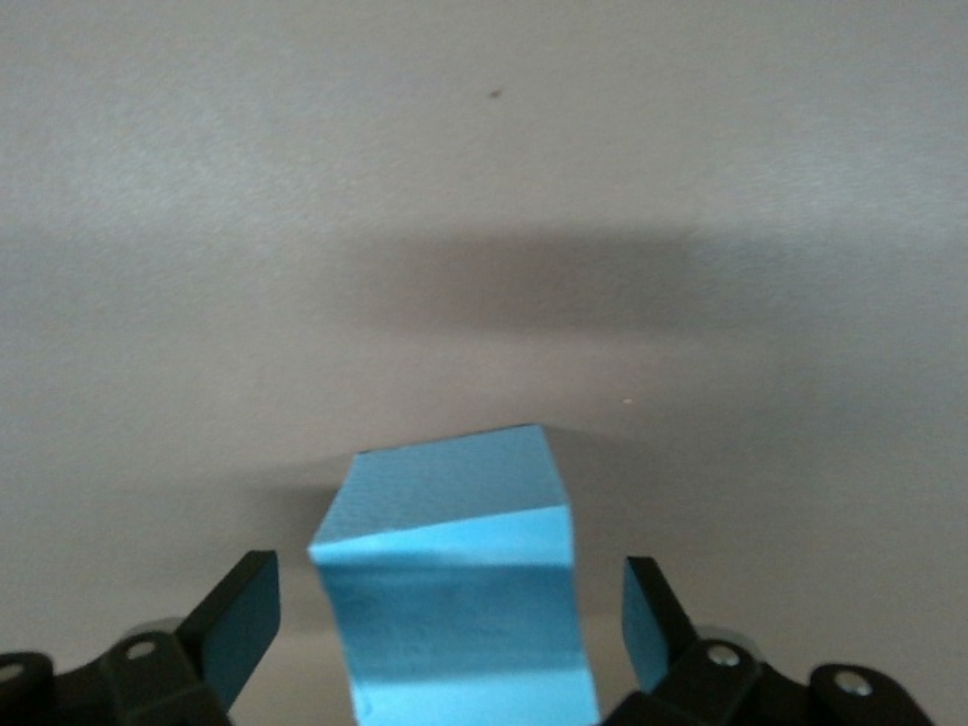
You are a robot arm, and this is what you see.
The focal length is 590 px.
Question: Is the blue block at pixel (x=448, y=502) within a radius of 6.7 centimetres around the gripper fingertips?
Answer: yes

